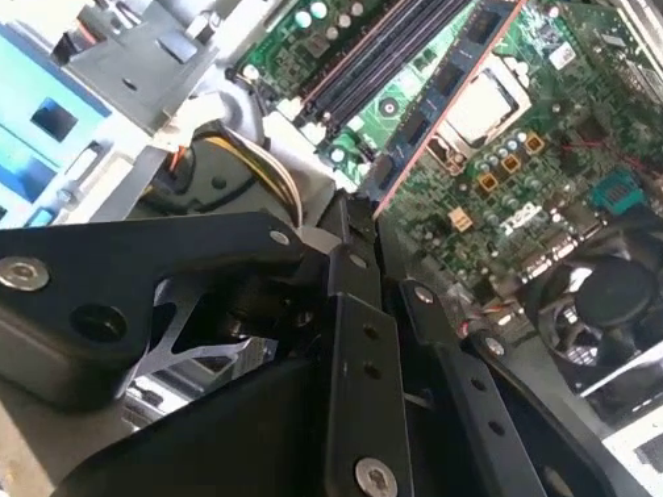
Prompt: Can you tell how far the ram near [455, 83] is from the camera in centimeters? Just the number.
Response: 15.1

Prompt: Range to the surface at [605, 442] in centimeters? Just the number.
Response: 25.0

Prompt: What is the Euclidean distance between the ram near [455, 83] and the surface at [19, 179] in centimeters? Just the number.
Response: 14.5

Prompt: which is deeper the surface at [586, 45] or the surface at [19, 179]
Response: surface at [586, 45]

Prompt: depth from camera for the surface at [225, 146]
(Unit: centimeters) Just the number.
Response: 32.8

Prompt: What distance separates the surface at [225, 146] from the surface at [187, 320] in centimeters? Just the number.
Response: 24.2

